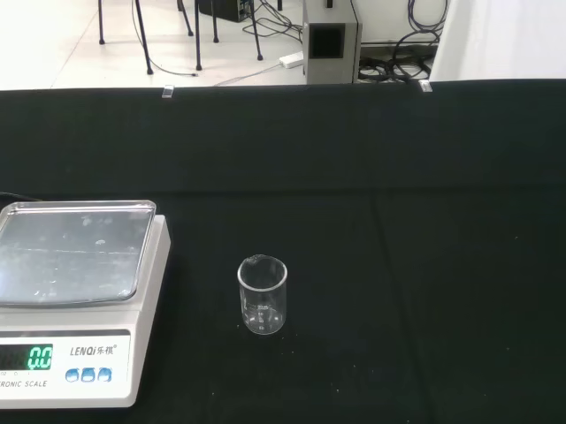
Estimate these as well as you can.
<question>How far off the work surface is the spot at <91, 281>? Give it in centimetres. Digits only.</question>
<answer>6.7</answer>
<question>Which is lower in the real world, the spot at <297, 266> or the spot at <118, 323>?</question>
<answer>spot at <297, 266></answer>
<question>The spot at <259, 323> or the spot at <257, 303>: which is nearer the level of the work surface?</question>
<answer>spot at <259, 323></answer>
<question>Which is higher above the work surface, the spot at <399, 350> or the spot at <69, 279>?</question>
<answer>spot at <69, 279></answer>
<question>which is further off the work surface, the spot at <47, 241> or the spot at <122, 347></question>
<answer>spot at <47, 241></answer>
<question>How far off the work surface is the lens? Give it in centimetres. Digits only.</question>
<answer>49.8</answer>
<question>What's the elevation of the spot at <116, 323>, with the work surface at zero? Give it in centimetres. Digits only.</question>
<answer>5.2</answer>
